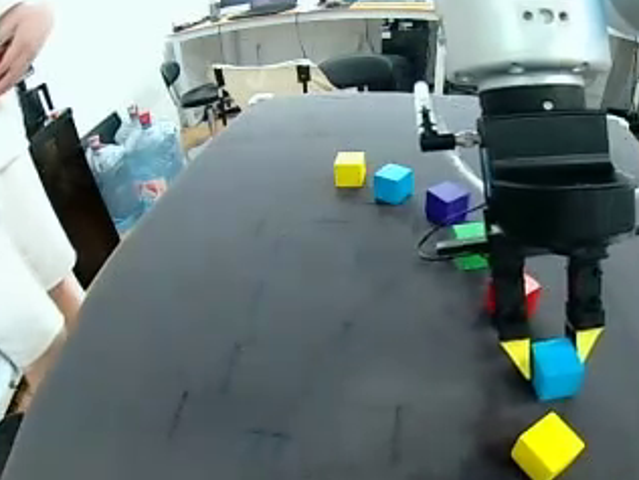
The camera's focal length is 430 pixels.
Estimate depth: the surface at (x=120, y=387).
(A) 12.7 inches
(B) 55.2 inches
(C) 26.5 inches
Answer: (A) 12.7 inches
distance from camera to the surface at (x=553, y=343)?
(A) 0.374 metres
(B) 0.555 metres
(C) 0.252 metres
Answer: (C) 0.252 metres
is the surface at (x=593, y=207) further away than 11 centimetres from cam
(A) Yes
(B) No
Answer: (A) Yes
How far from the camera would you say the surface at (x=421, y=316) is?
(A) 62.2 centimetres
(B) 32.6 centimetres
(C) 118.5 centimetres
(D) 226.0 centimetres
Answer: (B) 32.6 centimetres
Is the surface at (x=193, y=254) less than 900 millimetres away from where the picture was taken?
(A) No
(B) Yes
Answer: (B) Yes
